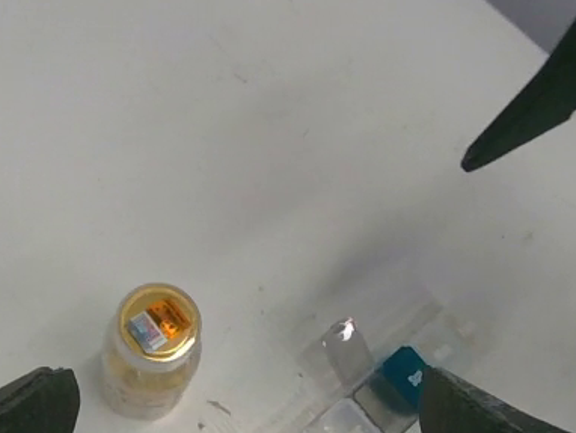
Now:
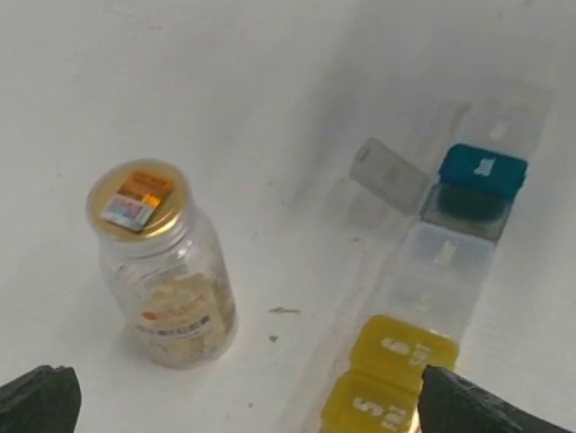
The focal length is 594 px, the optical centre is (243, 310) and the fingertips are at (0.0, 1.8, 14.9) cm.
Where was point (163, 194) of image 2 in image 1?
[179, 328]
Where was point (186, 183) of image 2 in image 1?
[199, 328]
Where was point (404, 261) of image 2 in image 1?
[322, 424]
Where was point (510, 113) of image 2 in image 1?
[456, 342]
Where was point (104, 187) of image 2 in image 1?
[139, 302]
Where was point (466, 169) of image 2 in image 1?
[403, 372]
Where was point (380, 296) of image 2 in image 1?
out of view
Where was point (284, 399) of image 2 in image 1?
out of view
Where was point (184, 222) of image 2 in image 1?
[181, 359]
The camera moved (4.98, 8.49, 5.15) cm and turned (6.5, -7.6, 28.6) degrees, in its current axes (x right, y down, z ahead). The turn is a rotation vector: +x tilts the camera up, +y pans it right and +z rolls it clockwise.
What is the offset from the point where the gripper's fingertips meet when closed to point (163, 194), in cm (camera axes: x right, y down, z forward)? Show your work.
Match in image 1: (179, 328)
Lens distortion: small
Without the rotation = (179, 328) rotated by (-6.5, 7.6, -28.6) degrees = (288, 403)
Parallax in y = 403 - 194 = 209 px
Pixels from centre = 403 - 310 = 93 px
Depth = (focal length * move down - pixels from centre * move ahead) / parallax = (594 * 8.49 - 93 * 5.15) / 209 = (5043.06 - 478.95) / 209 = 4564.11 / 209 = 21.8 cm
Right of the camera = (x - centre x) * depth / focal length = (163 - 243) * 21.8 / 594 = -2.9 cm
Down from the camera = (y - centre y) * depth / focal length = (194 - 310) * 21.8 / 594 = -4.3 cm
From the fingertips = (right, down, depth) - fingertips = (-2.9, -4.3, 21.8) - (0.0, 1.8, 14.9) = (-2.9, -6.1, 6.9) cm
If I closed now, would that point be between the fingertips? no
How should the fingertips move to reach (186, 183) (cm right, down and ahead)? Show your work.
Match in image 1: (199, 328)
Lens distortion: small
Without the rotation = (199, 328) rotated by (-6.5, 7.6, -28.6) degrees = (306, 393)
Parallax in y = 393 - 183 = 210 px
Pixels from centre = 393 - 310 = 83 px
Depth = (focal length * move down - pixels from centre * move ahead) / parallax = (594 * 8.49 - 83 * 5.15) / 210 = (5043.06 - 427.45) / 210 = 4615.61 / 210 = 22.0 cm
Right of the camera = (x - centre x) * depth / focal length = (186 - 243) * 22.0 / 594 = -2.1 cm
Down from the camera = (y - centre y) * depth / focal length = (183 - 310) * 22.0 / 594 = -4.7 cm
From the fingertips = (right, down, depth) - fingertips = (-2.1, -4.7, 22.0) - (0.0, 1.8, 14.9) = (-2.1, -6.5, 7.1) cm
If I closed now, would that point be between the fingertips? no
